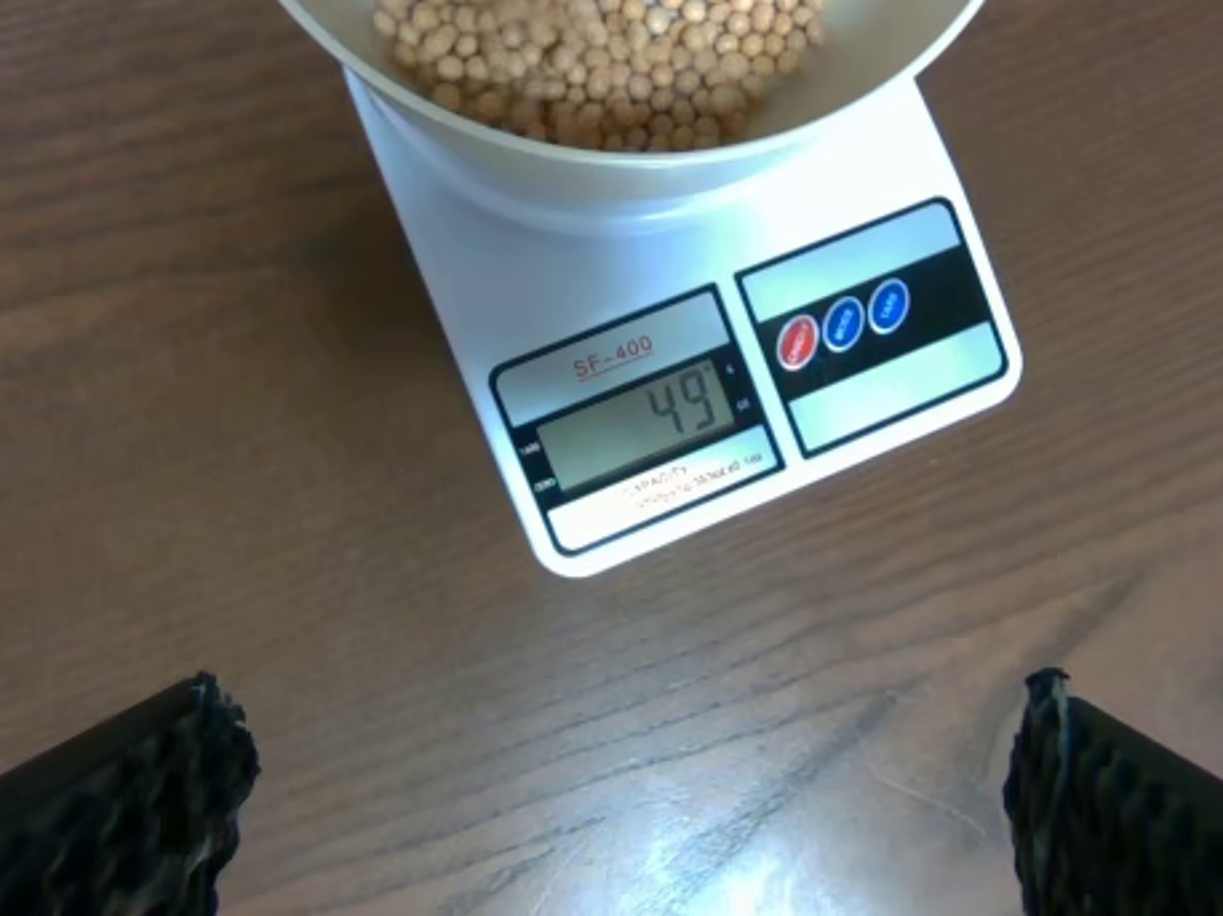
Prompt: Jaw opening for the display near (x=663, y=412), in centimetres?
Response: Something like 1.9 cm.

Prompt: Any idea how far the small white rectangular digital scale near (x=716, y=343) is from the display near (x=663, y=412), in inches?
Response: I'd say 1.0 in.

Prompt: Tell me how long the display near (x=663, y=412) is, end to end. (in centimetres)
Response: Probably 5.2 cm.

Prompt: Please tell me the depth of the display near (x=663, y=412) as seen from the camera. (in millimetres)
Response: Somewhere near 243 mm.

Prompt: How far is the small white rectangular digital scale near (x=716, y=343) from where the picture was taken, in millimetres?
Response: 245 mm or so.

